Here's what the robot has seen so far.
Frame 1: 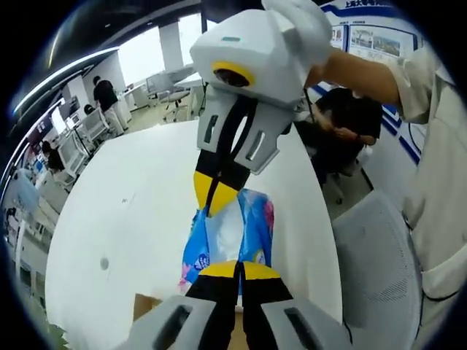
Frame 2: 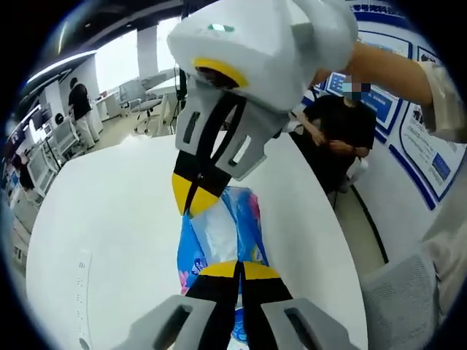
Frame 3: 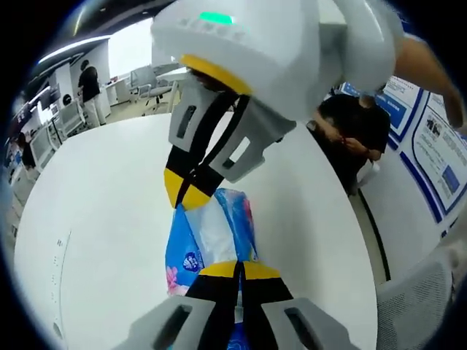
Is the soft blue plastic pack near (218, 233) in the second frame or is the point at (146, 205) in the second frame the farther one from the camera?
point at (146, 205) in the second frame
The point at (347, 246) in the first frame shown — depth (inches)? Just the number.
10.8
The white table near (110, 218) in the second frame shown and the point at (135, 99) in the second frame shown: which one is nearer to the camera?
white table near (110, 218) in the second frame shown
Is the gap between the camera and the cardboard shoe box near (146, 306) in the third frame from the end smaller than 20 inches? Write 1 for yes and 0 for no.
1
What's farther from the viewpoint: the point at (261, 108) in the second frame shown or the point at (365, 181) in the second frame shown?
point at (365, 181) in the second frame shown
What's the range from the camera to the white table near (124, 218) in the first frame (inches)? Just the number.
13.9
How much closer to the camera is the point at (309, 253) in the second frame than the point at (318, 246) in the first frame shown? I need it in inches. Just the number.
1.7
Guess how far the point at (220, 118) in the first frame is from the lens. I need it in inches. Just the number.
4.8
